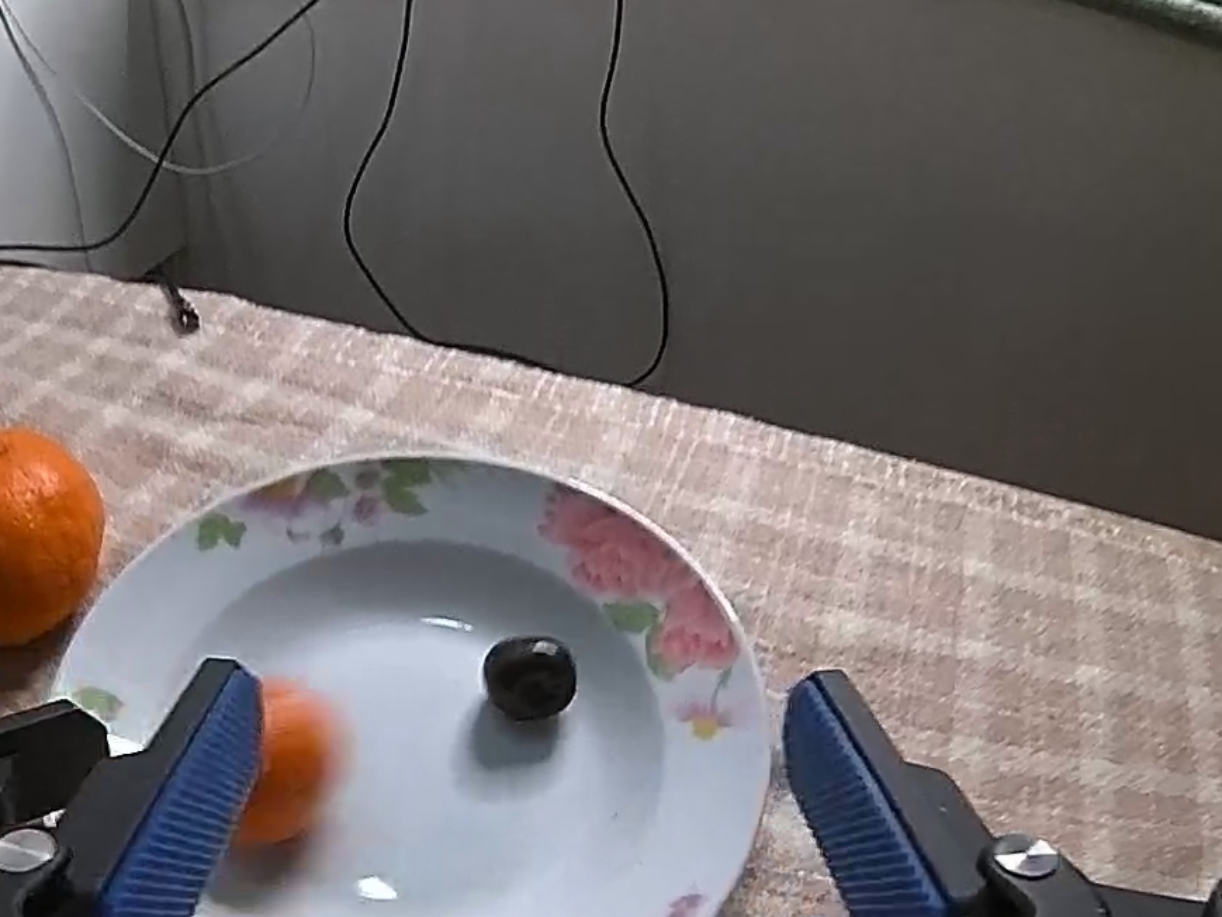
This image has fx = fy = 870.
Pulling a string tight with the motion-blurred small orange at column 291, row 761 as the anchor and the small dark fruit at column 530, row 677 as the far end, which way does it stretch in the image, right or left?
Answer: right
If you listed the objects in the order a Hebrew reader scans a line, which comes last, the small dark fruit at column 530, row 677 or the motion-blurred small orange at column 291, row 761?
Answer: the motion-blurred small orange
